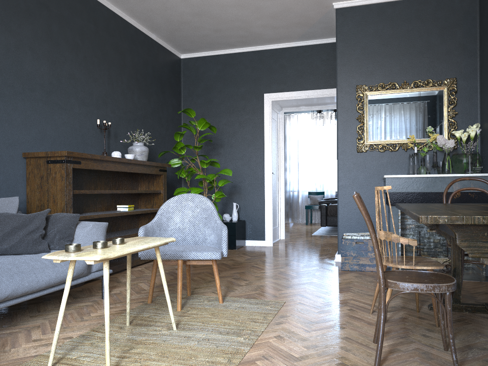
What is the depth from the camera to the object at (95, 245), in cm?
212.3
